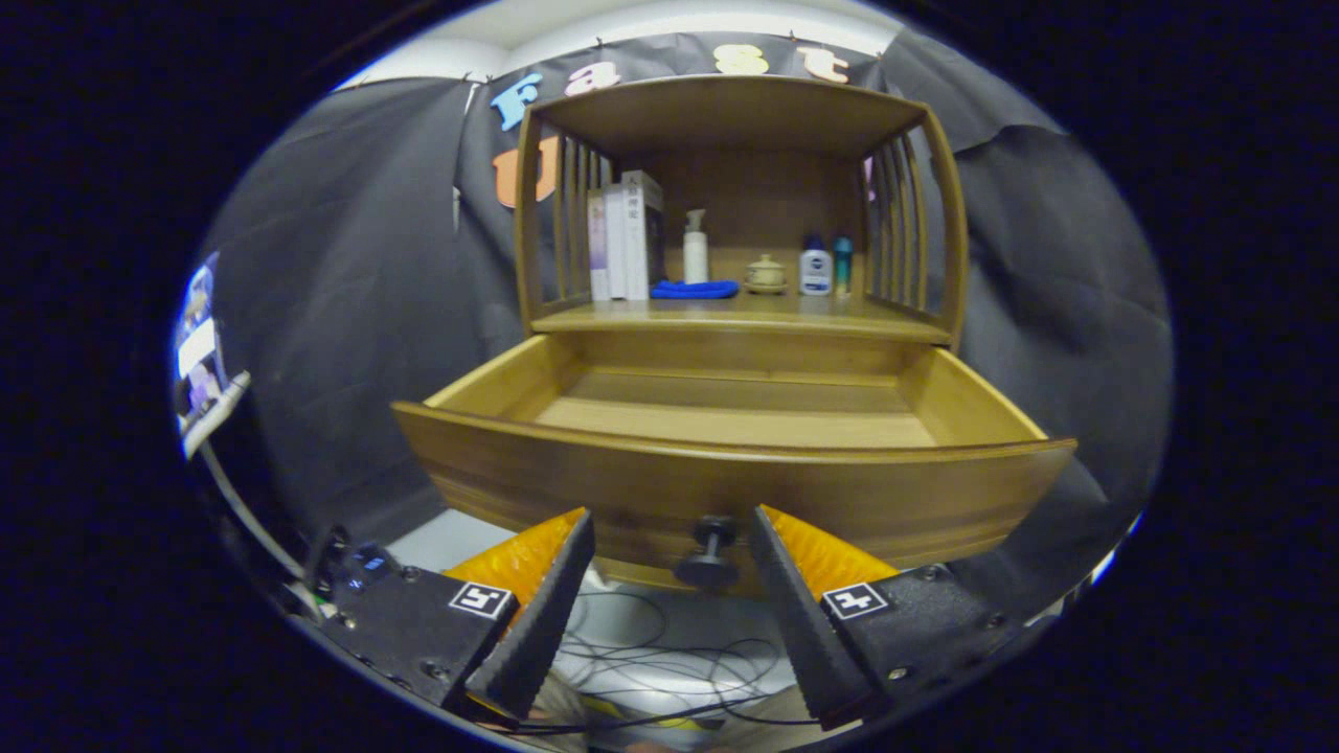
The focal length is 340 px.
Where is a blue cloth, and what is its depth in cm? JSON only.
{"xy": [718, 289], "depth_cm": 56.6}
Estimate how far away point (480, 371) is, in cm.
30.6
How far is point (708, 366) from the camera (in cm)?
49.2
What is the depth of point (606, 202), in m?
0.498
